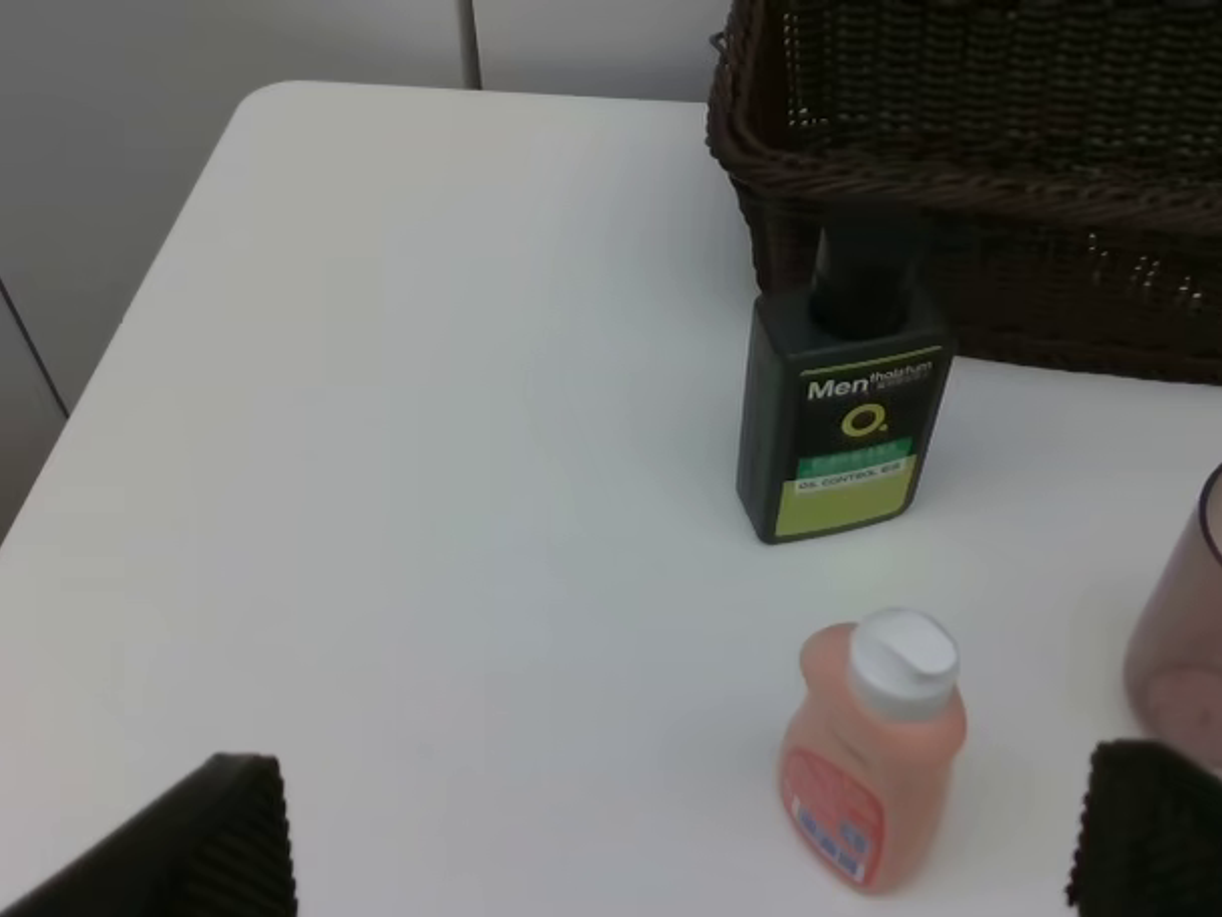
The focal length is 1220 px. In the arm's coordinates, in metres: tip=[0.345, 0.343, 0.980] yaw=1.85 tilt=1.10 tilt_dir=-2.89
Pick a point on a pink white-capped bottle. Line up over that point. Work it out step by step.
Pink white-capped bottle: pixel (875, 775)
Where the gripper would land: below the picture
Offset right in the picture: about 0.083 m
Offset up in the picture: about 0.122 m
Picture right, in the arm's axes = (cos(yaw), sin(yaw)) = (cos(1.85), sin(1.85)) = (-0.276, 0.961)
Picture up, in the arm's axes = (-sin(yaw), cos(yaw)) = (-0.961, -0.276)
Move = offset right * picture right + offset up * picture up = 0.083 * (-0.276, 0.961) + 0.122 * (-0.961, -0.276) = (-0.140, 0.046) m
Target = tip + move = (0.345, 0.343) + (-0.140, 0.046) = (0.205, 0.389) m
Length of the move = sqrt((-0.140)^2 + 0.046^2) = 0.147 m
Lined up before the move (within 0.02 m)? 0.147 >= 0.02, so no
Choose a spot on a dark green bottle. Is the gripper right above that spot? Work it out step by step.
Dark green bottle: pixel (841, 433)
Where the gripper would land: below the picture
Offset right in the picture: about 0.088 m
Offset up in the picture: about 0.271 m
Picture right, in the arm's axes = (cos(yaw), sin(yaw)) = (cos(1.85), sin(1.85)) = (-0.276, 0.961)
Picture up, in the arm's axes = (-sin(yaw), cos(yaw)) = (-0.961, -0.276)
Move = offset right * picture right + offset up * picture up = 0.088 * (-0.276, 0.961) + 0.271 * (-0.961, -0.276) = (-0.285, 0.010) m
Target = tip + move = (0.345, 0.343) + (-0.285, 0.010) = (0.060, 0.353) m
Length of the move = sqrt((-0.285)^2 + 0.010^2) = 0.285 m
Lined up (within 0.02 m)? 0.285 >= 0.02, so no
